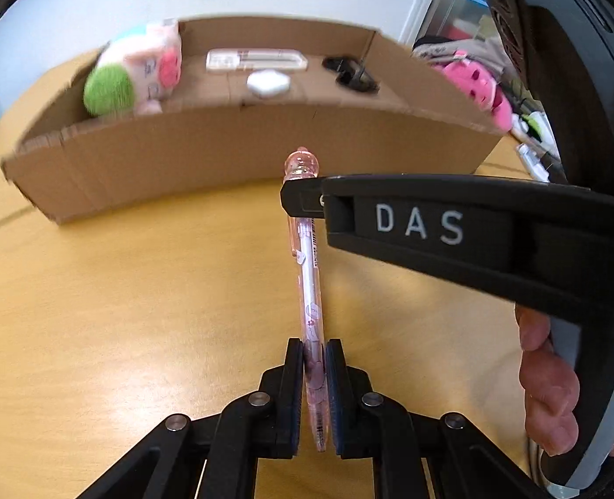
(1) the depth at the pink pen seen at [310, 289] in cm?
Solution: 13.0
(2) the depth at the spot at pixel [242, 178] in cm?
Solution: 19.9
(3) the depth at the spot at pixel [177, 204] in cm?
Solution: 18.0
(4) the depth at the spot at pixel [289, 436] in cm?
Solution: 6.0
